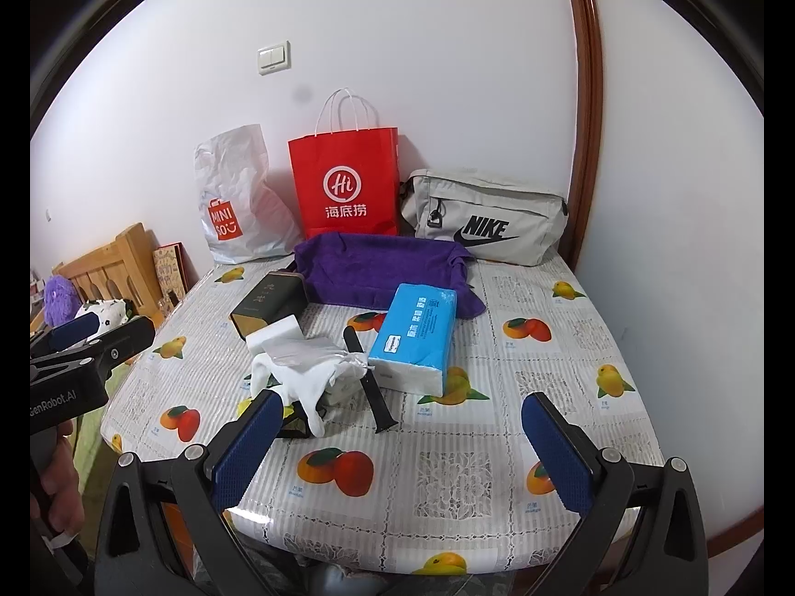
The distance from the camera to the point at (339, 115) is 22 inches.
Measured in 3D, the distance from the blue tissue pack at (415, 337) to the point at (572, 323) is 12 inches.
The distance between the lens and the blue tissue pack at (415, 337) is 13 inches.
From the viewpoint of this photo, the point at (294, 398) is 11 inches away.
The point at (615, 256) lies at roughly 21 inches from the camera.
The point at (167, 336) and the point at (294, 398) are 15 inches apart.
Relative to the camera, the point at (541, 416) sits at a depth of 3 inches.
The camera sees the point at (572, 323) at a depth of 17 inches.
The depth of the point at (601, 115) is 18 inches.
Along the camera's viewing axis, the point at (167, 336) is 16 inches out.
